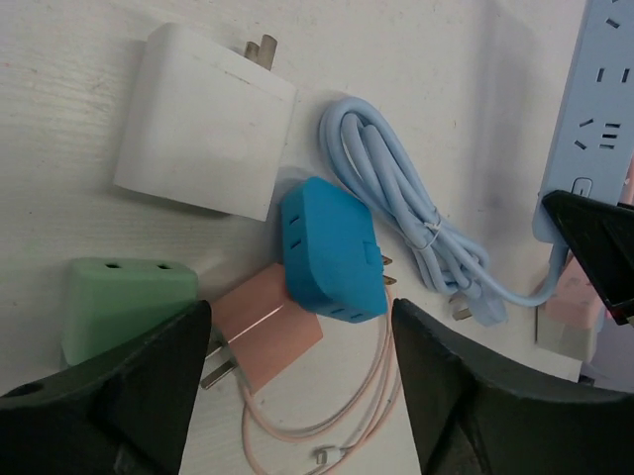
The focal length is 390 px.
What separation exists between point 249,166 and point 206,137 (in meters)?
0.020

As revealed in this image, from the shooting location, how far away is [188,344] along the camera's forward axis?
12.1 cm

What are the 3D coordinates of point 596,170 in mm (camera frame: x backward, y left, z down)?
(-246, -176, -45)

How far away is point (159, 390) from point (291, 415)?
14.4 centimetres

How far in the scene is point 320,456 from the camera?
24.7 cm

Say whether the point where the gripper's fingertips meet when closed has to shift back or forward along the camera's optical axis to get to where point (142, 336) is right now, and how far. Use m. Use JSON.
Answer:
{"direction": "back", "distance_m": 0.047}

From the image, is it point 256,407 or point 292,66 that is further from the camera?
point 256,407

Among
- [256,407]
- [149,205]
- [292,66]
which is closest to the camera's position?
[149,205]

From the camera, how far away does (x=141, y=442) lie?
88 millimetres

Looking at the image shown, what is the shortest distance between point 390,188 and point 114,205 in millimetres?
129

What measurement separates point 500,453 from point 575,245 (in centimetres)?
23.3

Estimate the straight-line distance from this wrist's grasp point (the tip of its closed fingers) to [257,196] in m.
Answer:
0.046

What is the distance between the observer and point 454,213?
293 millimetres

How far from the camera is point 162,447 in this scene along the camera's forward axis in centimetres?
10.0

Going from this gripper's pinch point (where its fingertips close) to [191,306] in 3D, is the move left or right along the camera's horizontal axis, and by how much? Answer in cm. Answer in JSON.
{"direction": "left", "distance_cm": 3.8}

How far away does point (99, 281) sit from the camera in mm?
127

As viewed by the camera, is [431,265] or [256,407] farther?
[431,265]

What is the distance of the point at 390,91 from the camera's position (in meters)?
0.226

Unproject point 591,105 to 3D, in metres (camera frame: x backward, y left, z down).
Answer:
(-0.241, -0.169, -0.085)

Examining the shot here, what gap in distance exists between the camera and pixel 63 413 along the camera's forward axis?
0.200ft

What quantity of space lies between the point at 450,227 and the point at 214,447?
7.25 inches

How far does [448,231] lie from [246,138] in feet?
0.489

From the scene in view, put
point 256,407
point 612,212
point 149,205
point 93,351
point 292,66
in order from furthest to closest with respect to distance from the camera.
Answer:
point 612,212 → point 256,407 → point 292,66 → point 149,205 → point 93,351

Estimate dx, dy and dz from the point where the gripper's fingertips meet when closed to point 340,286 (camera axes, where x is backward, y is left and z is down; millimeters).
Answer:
(-19, -15, -5)

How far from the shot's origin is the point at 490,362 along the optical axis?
3.36 inches

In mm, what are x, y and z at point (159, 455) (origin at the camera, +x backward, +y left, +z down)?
(-98, 42, 55)

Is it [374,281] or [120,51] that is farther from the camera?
[374,281]
